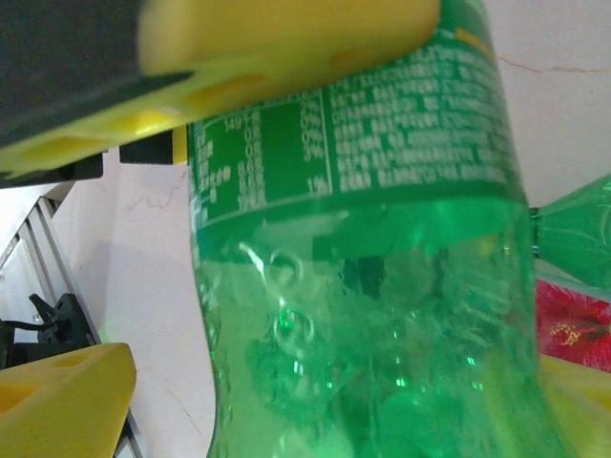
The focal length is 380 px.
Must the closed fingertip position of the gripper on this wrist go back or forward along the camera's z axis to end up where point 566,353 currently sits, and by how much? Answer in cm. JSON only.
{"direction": "forward", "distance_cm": 5.5}

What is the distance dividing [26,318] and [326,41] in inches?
23.66

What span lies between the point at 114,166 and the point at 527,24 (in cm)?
45.9

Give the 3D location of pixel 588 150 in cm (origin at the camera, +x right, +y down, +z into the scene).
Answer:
(16.0, -4.4, 20.9)

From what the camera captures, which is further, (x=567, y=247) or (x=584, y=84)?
(x=584, y=84)

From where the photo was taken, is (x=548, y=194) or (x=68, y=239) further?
(x=68, y=239)

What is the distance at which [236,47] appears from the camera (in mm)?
34

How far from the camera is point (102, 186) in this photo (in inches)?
18.92

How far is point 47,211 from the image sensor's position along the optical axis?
0.550m

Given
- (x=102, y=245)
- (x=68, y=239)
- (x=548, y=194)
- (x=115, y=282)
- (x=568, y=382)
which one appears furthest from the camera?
(x=68, y=239)

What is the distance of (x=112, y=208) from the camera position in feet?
1.487

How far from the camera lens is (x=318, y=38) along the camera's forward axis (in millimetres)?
39

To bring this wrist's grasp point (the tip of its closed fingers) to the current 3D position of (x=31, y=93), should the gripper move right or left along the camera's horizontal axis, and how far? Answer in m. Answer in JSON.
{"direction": "left", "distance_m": 0.026}

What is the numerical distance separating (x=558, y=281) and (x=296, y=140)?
156mm

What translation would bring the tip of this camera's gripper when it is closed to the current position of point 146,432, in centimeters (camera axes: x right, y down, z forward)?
(-13.8, 14.4, 23.0)

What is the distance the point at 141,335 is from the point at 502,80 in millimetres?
370

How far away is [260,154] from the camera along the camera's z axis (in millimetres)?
62

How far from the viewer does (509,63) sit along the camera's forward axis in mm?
247

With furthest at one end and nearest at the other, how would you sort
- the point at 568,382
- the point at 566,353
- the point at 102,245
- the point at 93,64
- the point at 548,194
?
1. the point at 102,245
2. the point at 548,194
3. the point at 566,353
4. the point at 568,382
5. the point at 93,64

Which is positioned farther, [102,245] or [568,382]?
[102,245]

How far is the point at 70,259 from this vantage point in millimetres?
475

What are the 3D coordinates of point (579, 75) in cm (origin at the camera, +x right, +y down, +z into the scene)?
(16.5, -9.2, 22.2)

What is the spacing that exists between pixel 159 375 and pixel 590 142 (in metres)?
0.363

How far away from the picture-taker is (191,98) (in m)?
0.041

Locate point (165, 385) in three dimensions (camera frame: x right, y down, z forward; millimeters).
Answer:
(-121, 137, 326)

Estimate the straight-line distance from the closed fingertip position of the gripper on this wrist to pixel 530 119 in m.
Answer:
0.220
